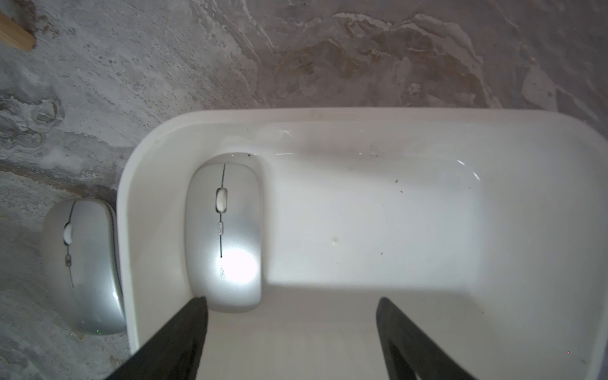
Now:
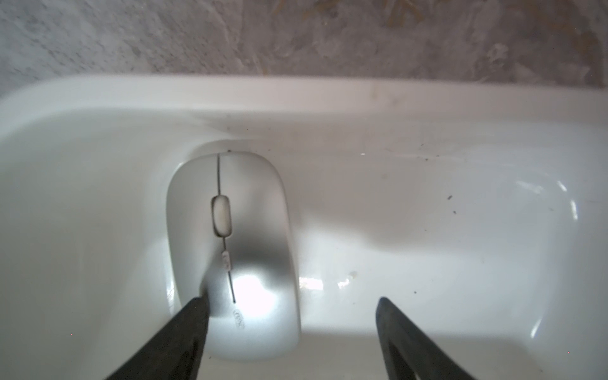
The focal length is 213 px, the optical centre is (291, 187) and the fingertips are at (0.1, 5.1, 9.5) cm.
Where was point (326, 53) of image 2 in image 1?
[307, 94]
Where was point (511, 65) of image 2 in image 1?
[424, 95]
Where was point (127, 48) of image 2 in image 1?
[189, 96]
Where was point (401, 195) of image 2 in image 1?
[363, 180]
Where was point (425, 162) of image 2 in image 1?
[377, 157]
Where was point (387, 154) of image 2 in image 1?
[350, 153]
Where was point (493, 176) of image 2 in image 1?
[423, 165]
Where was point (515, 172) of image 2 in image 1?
[439, 161]
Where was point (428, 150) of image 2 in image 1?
[377, 149]
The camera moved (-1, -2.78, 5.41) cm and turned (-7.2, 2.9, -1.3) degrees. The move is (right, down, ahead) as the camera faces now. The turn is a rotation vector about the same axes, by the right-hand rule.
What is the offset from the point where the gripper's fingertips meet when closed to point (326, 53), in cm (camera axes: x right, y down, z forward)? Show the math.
Match in image 1: (307, 94)
Lens distortion: small
Corrected for the turn = (307, 94) rotated by (7.2, -2.9, 1.3) degrees = (299, 61)
Shift in x = 299 − 326 = -27 px
Pixels from centre = 299 − 291 = 8 px
Depth = (focal length × move right − pixels from centre × move ahead) / shift = (213 × (-1) − 8 × 5.41) / (-27) = (-213 − 43.28) / (-27) = -256.28 / (-27) = 9.5 cm
Right of the camera ≈ 1.5 cm
Down from the camera ≈ -5.6 cm
From the fingertips = (right, down, depth) − fingertips = (1.5, -5.6, 9.5) − (0.1, 5.1, 9.5) = (1.4, -10.7, 0.0) cm
Between the fingers? no
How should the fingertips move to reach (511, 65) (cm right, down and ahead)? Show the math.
Match in image 1: (424, 95)
Lens distortion: small
Corrected for the turn = (424, 95) rotated by (7.2, -2.9, 1.3) degrees = (420, 68)
Shift in x = 420 − 511 = -91 px
Pixels from centre = 420 − 291 = 129 px
Depth = (focal length × move right − pixels from centre × move ahead) / shift = (213 × (-1) − 129 × 5.41) / (-91) = (-213 − 697.89) / (-91) = -910.89 / (-91) = 10.0 cm
Right of the camera ≈ 10.4 cm
Down from the camera ≈ -5.3 cm
From the fingertips = (right, down, depth) − fingertips = (10.4, -5.3, 10.0) − (0.1, 5.1, 9.5) = (10.3, -10.4, 0.5) cm
Between the fingers? no
